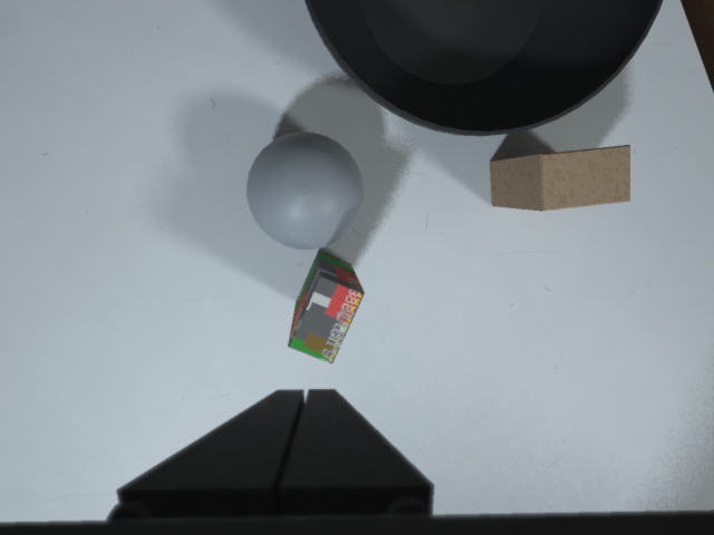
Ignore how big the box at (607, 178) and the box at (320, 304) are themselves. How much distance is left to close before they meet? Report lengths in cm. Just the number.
9.5
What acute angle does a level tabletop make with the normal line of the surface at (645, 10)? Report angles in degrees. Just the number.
6
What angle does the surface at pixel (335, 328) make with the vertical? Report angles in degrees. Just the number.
90
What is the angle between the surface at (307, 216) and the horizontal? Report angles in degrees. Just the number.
23
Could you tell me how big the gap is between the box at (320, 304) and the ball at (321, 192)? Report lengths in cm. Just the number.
0.5
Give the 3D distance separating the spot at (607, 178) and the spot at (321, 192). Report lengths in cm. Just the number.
13.8
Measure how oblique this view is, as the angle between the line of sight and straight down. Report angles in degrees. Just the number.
11
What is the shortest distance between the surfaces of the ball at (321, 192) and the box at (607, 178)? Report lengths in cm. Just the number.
8.2
